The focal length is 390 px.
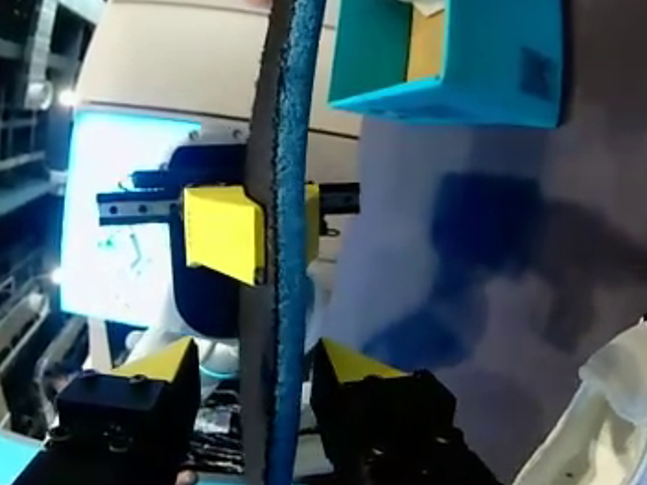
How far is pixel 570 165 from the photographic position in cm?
29.5

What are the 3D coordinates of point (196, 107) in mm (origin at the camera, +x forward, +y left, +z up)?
(1712, 602, 645)

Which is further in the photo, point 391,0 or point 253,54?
point 253,54

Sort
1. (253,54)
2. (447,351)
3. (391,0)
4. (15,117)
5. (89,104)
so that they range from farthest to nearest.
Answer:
1. (15,117)
2. (253,54)
3. (89,104)
4. (391,0)
5. (447,351)

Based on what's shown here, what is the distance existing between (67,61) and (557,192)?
6.273 metres

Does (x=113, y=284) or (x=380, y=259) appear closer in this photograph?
(x=380, y=259)

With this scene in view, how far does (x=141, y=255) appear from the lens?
5.646 ft

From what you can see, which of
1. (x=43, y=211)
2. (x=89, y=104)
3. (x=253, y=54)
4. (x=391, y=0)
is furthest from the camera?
(x=43, y=211)

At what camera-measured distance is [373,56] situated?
59.8 cm

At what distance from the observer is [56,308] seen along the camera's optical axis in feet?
16.961

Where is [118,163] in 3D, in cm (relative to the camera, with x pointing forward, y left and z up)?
(159.6, 94.5, 35.9)

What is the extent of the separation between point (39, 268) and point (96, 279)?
182.24 inches

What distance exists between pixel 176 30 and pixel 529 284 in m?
2.029

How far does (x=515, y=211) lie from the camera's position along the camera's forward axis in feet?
1.215

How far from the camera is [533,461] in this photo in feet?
0.612

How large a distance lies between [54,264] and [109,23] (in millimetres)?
5035

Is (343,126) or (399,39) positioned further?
(343,126)

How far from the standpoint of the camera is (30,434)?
14.876 feet

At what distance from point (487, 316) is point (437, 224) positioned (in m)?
0.164

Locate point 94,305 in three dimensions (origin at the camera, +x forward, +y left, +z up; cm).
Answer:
(171.2, 114.0, -34.9)

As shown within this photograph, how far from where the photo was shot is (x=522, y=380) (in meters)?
0.324

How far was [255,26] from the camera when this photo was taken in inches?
72.29

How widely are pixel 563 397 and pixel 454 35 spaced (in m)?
0.307
